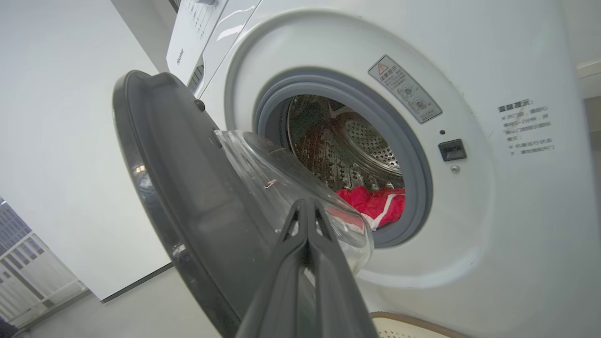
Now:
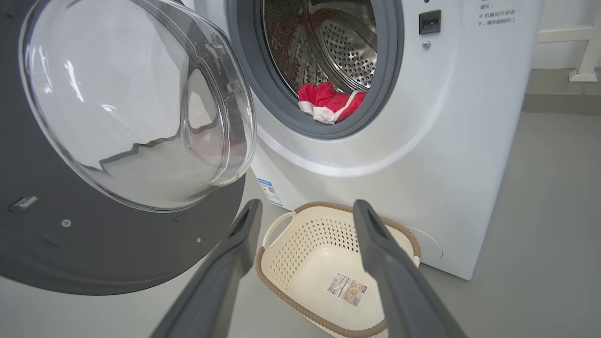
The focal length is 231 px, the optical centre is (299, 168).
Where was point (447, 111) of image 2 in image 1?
[505, 233]
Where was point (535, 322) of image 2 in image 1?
out of view
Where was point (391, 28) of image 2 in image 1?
[412, 156]
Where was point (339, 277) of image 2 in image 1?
out of view
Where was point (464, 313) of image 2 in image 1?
out of view
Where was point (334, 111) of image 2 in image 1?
[373, 218]
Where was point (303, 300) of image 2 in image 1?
out of view
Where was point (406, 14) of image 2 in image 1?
[425, 146]
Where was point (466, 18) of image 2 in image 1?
[492, 150]
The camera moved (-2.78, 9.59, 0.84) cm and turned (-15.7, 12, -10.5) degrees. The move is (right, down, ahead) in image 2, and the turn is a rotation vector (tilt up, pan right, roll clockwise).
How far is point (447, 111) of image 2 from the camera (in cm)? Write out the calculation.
In image 1: (505, 233)
Lens distortion: small
Without the rotation = (505, 233) rotated by (15.7, -12, 10.5) degrees = (417, 190)
Disparity in y = 190 − 111 = 79 px
Pixels from centre = 190 − 168 = 22 px
Depth = (focal length × move down − pixels from centre × move ahead) ÷ disparity = (231 × 9.59 − 22 × 0.84) ÷ 79 = (2215.29 − 18.48) ÷ 79 = 2196.81 ÷ 79 = 27.8 cm
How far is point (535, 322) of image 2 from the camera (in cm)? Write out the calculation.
In image 1: out of view, so can't triangulate
Depth ≈ 36.3 cm
